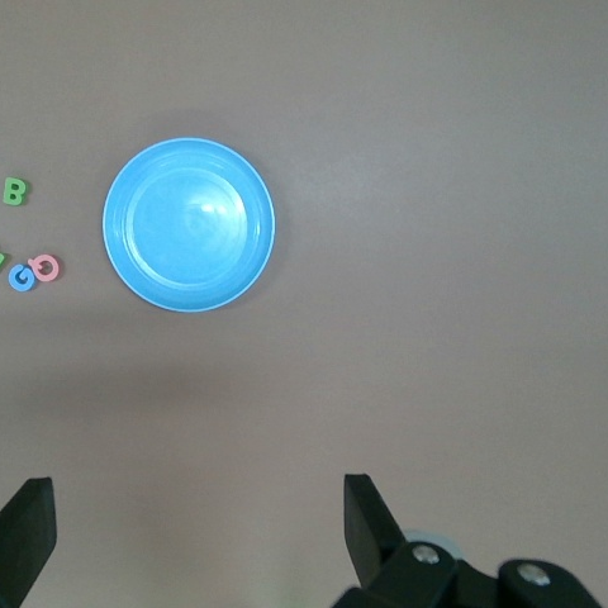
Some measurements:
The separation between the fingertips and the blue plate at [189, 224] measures forty-five centimetres.
